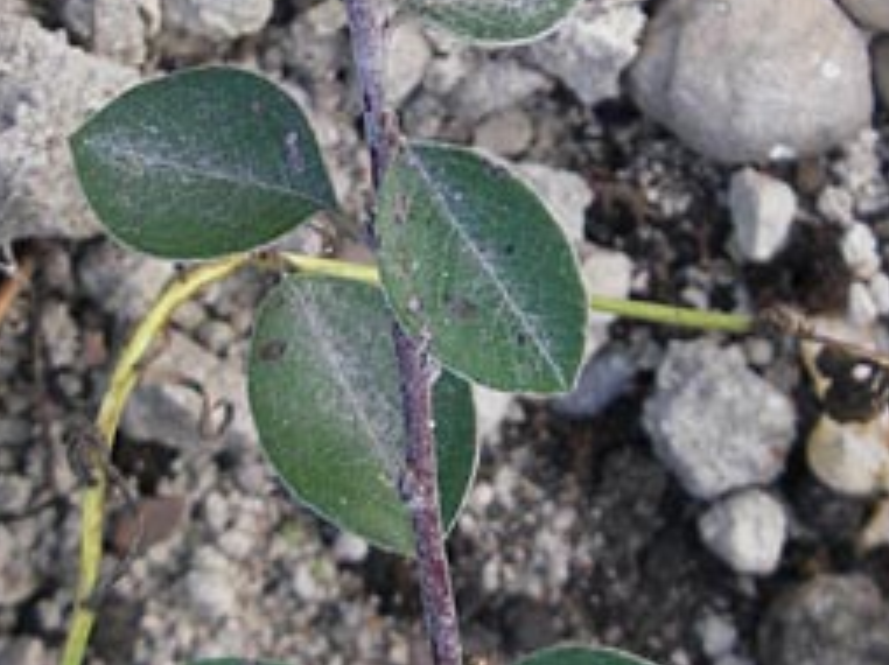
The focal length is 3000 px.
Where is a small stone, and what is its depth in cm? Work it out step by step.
Location: (754, 64)
Edge pixels: (642, 47), (869, 82)
Span in pixels = sqrt((869 - 642)^2 + (82 - 47)^2) = 230 px
Physical span: about 2.3 cm
Depth = focal length * physical span / span in pixels = 3000 * 2.3 / 230 = 30.0 cm
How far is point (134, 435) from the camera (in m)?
0.294
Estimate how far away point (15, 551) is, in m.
0.292
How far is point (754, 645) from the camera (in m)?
0.294
